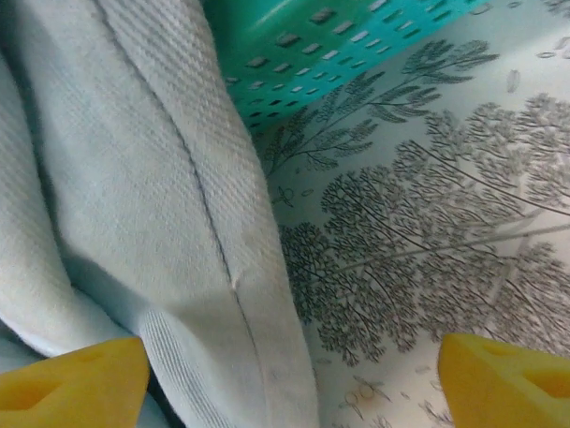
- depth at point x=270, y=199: 188 millimetres
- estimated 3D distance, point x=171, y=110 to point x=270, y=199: 120 millimetres
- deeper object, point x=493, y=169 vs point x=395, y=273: point x=395, y=273
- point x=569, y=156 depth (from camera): 118 millimetres
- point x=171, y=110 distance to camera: 69 millimetres
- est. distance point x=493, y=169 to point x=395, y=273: 54 millimetres
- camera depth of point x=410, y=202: 148 millimetres
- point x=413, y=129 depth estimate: 147 millimetres
